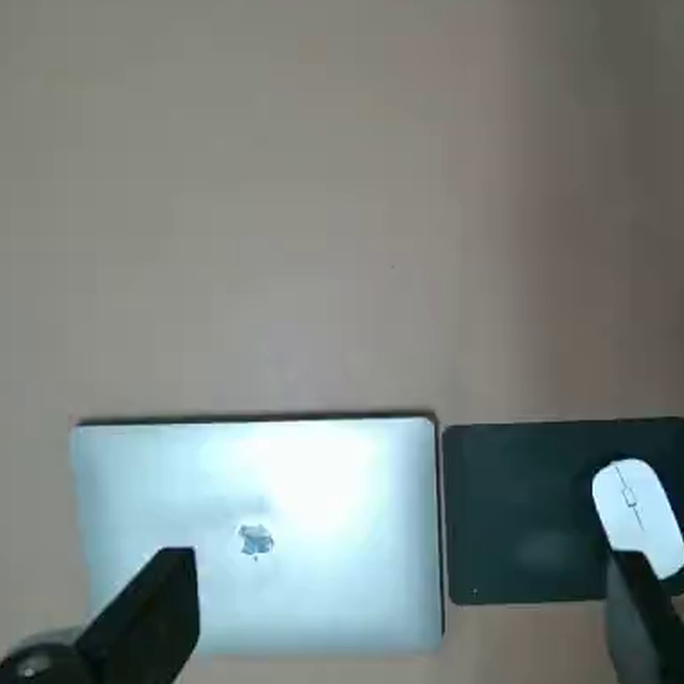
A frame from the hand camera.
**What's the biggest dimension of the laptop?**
It measures roughly 0.305 meters.

